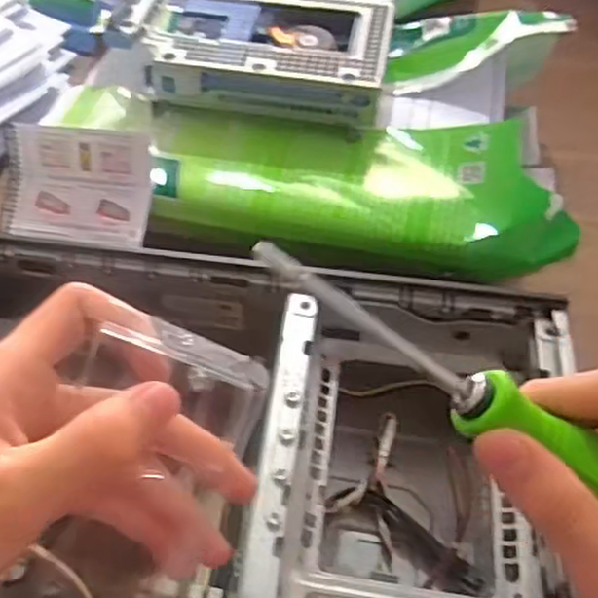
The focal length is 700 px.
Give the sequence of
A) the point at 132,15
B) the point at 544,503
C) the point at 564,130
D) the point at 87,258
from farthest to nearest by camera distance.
the point at 564,130 > the point at 132,15 > the point at 87,258 > the point at 544,503

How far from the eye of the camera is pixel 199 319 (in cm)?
40.5

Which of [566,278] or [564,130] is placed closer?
[566,278]

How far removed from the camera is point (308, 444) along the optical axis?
1.120ft

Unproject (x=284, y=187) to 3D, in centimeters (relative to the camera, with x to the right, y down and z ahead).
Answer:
(-1.1, -7.4, 47.8)

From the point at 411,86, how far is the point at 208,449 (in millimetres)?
401

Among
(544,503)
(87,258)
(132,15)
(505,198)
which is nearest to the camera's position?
(544,503)

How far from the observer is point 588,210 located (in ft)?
1.903

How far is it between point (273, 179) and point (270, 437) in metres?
0.224

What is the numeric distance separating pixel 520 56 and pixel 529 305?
326mm

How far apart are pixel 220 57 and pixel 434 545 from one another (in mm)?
348

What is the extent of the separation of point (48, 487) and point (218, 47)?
0.396m

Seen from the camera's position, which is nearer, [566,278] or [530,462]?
[530,462]

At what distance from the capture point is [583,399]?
0.237m

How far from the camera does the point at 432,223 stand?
1.511ft

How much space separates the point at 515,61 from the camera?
61.8cm

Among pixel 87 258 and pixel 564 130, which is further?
pixel 564 130

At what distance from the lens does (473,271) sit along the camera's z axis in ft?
1.520

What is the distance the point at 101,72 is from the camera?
554mm

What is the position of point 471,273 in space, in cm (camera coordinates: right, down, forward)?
(10.9, -1.5, 46.6)

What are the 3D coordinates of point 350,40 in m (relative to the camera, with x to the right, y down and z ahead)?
(0.035, -0.184, 0.524)

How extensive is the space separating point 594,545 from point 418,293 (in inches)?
6.95

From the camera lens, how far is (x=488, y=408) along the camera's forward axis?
22.2cm
